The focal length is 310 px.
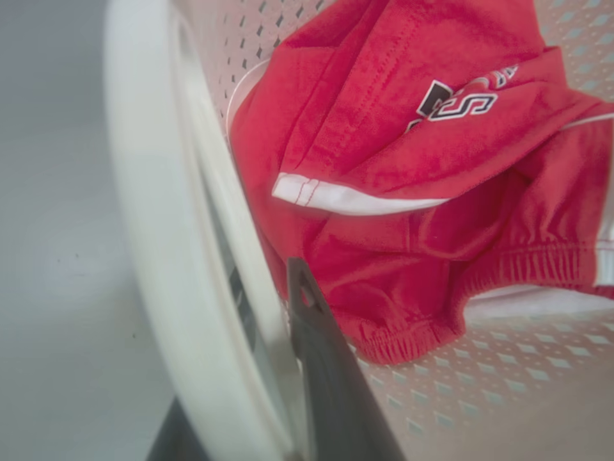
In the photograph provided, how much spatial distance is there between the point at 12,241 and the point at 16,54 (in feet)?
0.368

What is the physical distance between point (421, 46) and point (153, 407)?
267mm

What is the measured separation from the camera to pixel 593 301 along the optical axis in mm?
168

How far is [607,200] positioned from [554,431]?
9.1cm

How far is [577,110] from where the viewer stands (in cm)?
14.8

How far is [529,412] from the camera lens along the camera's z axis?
0.416ft

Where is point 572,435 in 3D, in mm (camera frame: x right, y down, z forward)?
(96, 74, 112)

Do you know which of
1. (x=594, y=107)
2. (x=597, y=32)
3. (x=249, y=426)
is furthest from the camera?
(x=597, y=32)

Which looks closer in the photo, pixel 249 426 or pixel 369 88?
pixel 249 426

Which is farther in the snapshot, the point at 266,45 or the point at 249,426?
the point at 266,45

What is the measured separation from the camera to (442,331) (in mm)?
180

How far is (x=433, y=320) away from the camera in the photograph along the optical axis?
0.595ft

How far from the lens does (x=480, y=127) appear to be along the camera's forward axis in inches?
5.86

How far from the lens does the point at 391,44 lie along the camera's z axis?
0.153 meters

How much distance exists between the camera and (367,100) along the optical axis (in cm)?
16.0

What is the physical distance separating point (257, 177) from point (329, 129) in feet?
0.153

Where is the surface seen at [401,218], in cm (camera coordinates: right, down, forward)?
(4.9, -0.6, 16.7)

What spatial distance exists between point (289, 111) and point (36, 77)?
0.153 metres

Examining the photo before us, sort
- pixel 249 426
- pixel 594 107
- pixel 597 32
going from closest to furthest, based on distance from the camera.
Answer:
pixel 249 426, pixel 594 107, pixel 597 32

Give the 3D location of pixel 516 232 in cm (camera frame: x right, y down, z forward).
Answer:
(9.3, 0.1, 14.6)

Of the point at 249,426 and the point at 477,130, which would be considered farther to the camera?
the point at 477,130

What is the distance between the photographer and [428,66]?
159 mm

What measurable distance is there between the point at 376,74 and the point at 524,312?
0.152m
